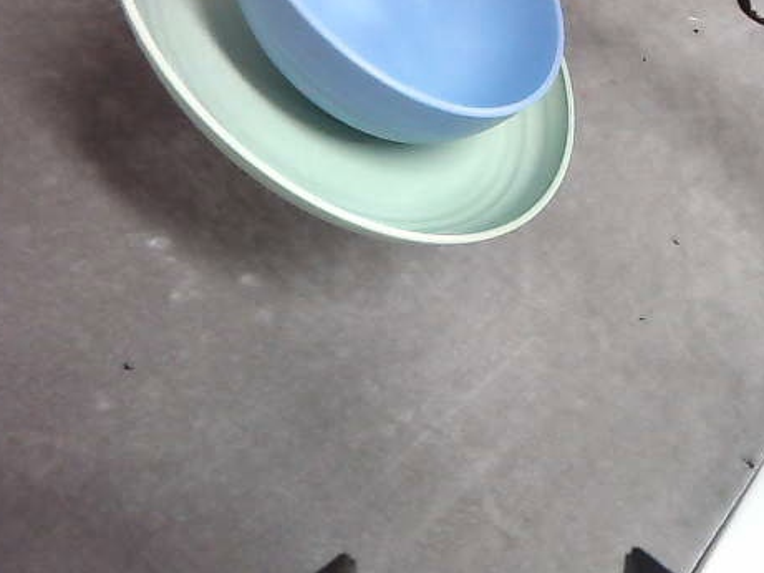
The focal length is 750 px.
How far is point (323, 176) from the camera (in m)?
0.35
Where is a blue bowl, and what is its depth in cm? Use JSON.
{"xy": [365, 78], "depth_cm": 29.5}
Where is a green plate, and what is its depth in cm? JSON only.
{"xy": [471, 189], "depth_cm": 38.1}
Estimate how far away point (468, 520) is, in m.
0.35
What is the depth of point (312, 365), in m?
0.36
